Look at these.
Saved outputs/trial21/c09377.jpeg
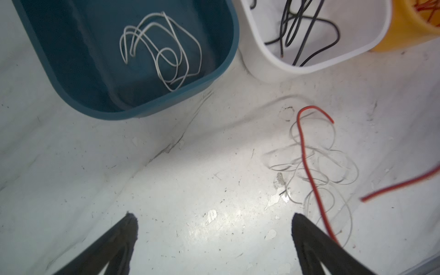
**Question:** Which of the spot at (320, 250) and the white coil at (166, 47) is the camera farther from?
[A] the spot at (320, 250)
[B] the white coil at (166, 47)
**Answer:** B

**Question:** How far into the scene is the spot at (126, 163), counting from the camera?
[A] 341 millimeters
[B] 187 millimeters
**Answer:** B

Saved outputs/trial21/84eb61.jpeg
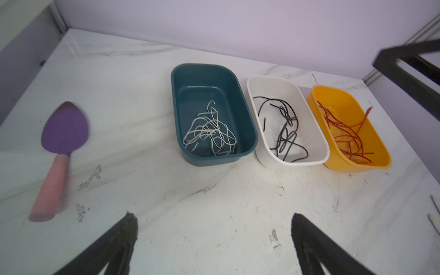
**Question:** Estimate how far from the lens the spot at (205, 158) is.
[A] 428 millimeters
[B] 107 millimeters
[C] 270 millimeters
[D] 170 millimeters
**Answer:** C

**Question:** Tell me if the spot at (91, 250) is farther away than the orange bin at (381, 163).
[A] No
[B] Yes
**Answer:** A

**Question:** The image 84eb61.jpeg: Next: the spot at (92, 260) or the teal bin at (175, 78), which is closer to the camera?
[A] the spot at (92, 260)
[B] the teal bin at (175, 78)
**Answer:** A

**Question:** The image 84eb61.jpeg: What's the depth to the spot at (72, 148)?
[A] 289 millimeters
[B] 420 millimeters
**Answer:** A

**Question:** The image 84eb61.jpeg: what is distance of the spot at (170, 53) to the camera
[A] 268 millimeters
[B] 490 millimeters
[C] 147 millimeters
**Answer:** B

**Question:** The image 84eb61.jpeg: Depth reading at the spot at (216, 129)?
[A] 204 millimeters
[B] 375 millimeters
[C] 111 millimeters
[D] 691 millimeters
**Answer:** B

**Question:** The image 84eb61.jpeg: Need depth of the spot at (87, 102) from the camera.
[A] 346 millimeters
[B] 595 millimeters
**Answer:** A

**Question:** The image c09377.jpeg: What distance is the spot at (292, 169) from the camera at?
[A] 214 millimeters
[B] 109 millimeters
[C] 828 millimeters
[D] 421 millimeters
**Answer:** A

